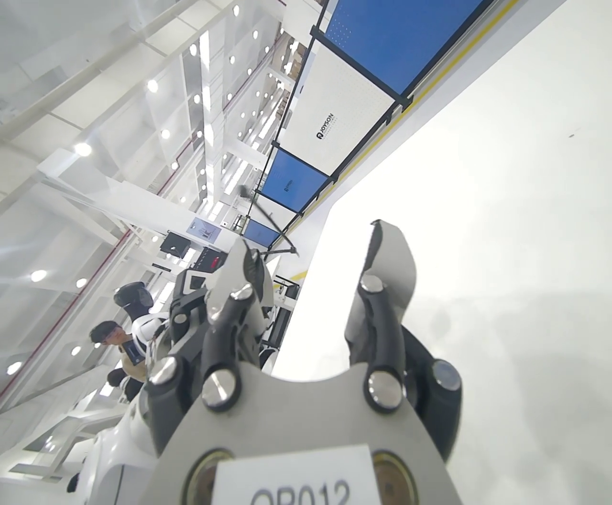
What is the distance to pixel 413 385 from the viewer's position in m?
0.07

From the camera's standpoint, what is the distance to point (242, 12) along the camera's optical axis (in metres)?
4.34

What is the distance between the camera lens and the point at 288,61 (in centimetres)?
545.4

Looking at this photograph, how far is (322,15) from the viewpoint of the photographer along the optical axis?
1624 millimetres

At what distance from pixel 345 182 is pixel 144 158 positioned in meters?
3.94

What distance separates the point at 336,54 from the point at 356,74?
21.4cm

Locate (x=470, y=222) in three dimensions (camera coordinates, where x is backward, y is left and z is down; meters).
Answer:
(-0.243, -0.172, -0.017)

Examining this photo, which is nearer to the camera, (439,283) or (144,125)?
(439,283)

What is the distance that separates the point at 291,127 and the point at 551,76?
2396mm

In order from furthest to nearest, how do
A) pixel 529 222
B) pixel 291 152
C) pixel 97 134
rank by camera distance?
1. pixel 97 134
2. pixel 291 152
3. pixel 529 222

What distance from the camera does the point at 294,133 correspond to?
2359mm

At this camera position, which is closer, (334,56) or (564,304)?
(564,304)

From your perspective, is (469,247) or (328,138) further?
(328,138)

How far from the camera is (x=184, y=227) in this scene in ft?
11.30

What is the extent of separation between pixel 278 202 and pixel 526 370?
133.84 inches

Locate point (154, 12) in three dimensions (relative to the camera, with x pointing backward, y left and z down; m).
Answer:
(-3.144, 2.451, -3.342)

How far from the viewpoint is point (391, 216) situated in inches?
15.15

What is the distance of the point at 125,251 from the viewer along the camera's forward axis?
4.14 metres

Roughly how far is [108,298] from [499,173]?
6496mm

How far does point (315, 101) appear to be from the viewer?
6.697ft

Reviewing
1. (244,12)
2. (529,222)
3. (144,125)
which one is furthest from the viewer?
(244,12)

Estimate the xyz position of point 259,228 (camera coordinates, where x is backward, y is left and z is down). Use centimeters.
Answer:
(-397.7, 112.5, -15.6)

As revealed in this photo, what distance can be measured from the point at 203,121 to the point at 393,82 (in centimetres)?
458.4
